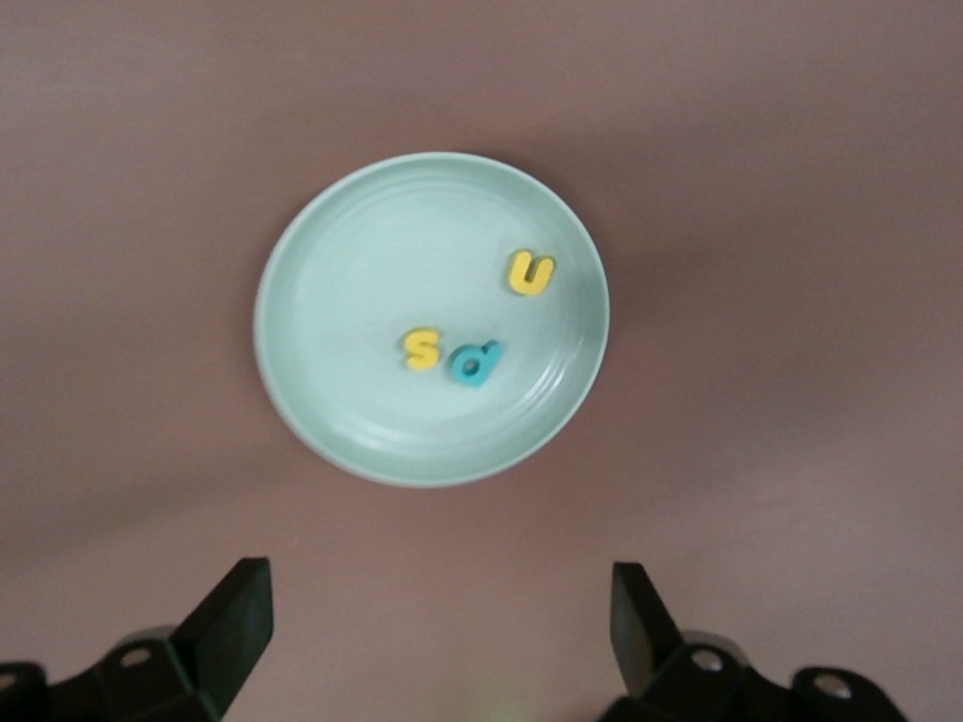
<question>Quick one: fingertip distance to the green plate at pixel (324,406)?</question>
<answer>The distance from the fingertips to the green plate at pixel (324,406) is 20.6 centimeters.</answer>
